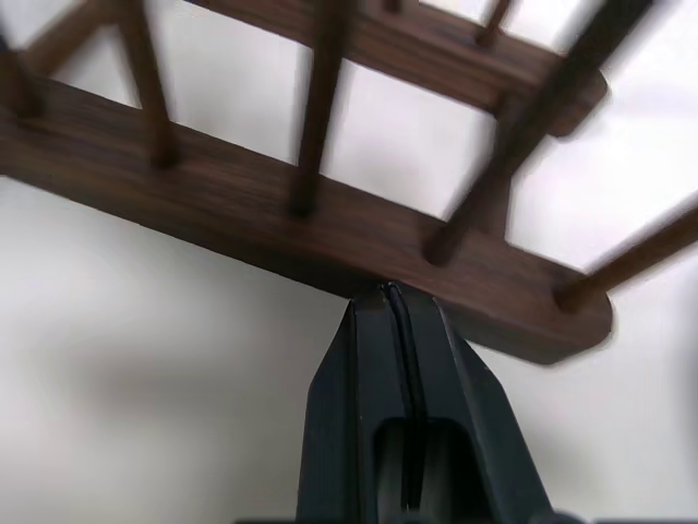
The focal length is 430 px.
Question: Depth estimate for the spot at pixel [231, 217], please. Answer in inches. Return JSON.
Answer: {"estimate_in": 3.8}

Question: Would the spot at pixel [483, 240] be farther from the viewpoint than the spot at pixel [483, 87]? Return JSON.
Answer: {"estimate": false}

Question: Less than 4 inches from the camera: is that where the spot at pixel [479, 364] is? Return JSON.
Answer: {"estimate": true}

Question: Tell me how far into the scene the spot at pixel [29, 388] sits, measured from the camera. Answer in inches. Return JSON.
Answer: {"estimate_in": 3.8}

